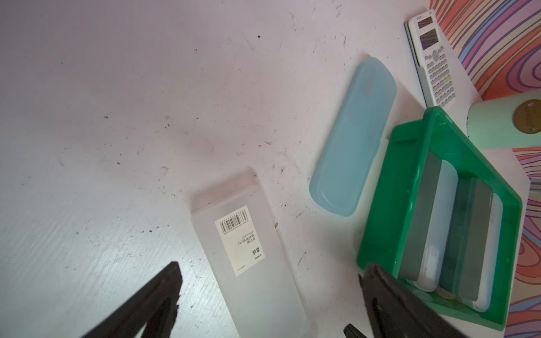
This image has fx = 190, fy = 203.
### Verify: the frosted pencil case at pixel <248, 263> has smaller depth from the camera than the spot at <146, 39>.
no

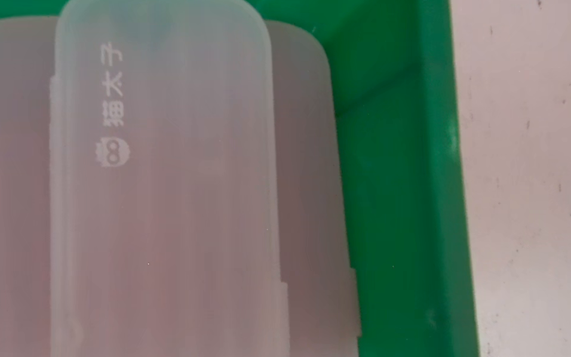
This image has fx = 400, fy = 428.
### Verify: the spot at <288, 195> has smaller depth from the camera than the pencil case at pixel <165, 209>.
no

